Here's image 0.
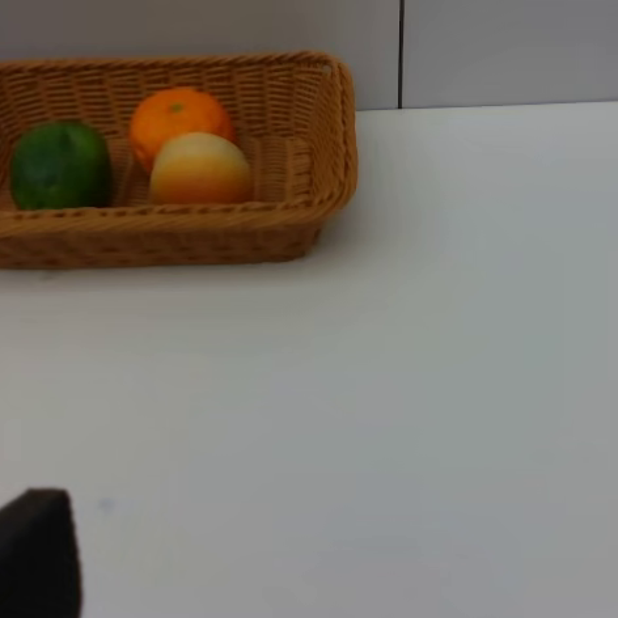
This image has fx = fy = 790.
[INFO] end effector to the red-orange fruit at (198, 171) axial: 40.2cm
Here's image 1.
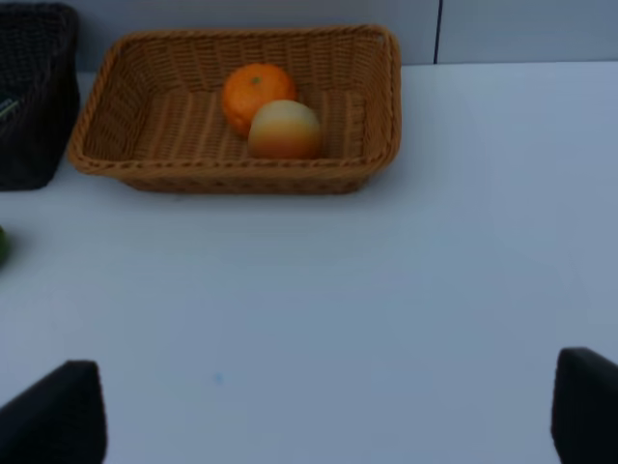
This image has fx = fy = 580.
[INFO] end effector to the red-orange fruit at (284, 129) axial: 40.1cm
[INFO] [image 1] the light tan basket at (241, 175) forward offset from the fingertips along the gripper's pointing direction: 38.1cm
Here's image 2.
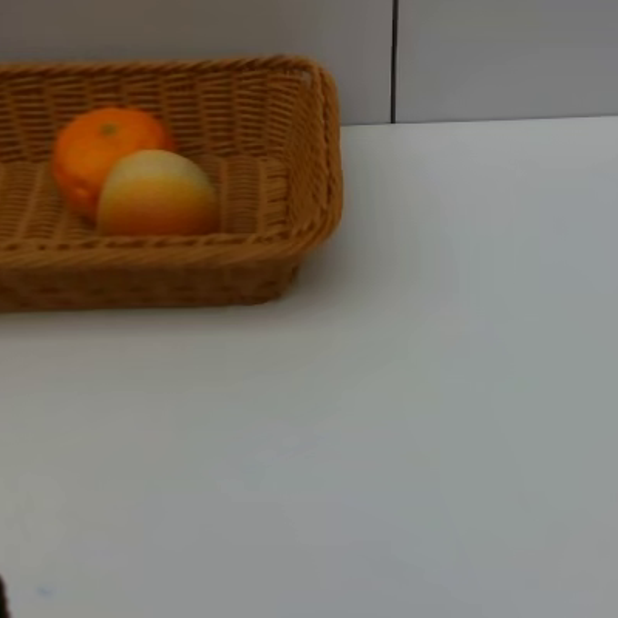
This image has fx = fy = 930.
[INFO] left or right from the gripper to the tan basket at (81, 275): left
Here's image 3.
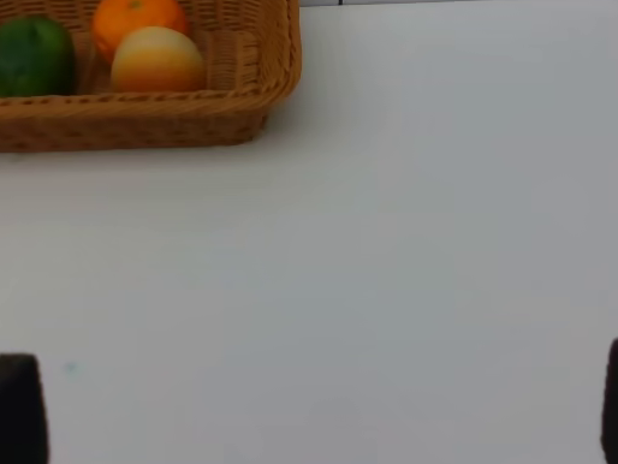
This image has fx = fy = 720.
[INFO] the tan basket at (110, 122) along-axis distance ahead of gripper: 39.1cm
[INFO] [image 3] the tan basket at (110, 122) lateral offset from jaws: 13.6cm to the left
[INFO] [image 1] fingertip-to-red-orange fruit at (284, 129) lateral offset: 2.4cm to the left
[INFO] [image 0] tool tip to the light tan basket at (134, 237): 42.3cm
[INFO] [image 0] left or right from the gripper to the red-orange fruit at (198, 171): left
